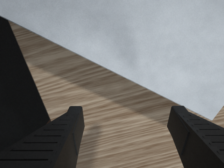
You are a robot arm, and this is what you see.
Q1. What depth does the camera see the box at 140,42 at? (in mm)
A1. Maybe 126 mm.

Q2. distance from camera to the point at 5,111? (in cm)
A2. It's about 56.0 cm away.

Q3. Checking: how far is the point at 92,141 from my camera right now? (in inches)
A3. It's 8.3 in away.

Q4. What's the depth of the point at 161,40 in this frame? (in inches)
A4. It's roughly 5.0 in from the lens.

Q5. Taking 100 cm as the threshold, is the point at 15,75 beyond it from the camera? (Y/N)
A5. N.

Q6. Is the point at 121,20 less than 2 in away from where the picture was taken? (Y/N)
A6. N.

